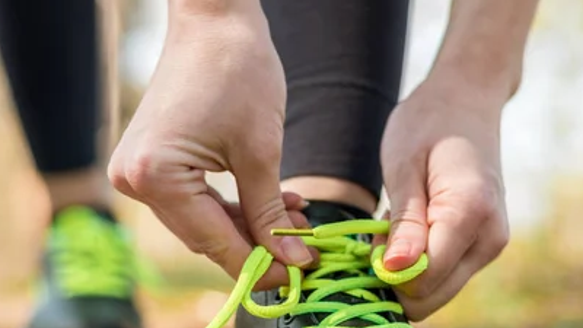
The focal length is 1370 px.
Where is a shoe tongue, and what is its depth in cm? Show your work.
Location: (337, 216)
Edges: (328, 201), (353, 325)
Size in the image = sqrt((353 - 328)^2 + (325 - 201)^2) = 126 px
Actual size: about 6.2 cm
Distance = focal length * actual size / size in the image = 1370 * 6.2 / 126 = 67.4 cm
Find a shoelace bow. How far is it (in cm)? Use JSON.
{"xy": [327, 286], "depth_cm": 63.2}
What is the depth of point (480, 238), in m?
0.624
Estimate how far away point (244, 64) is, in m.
0.584
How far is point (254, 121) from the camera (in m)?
0.583
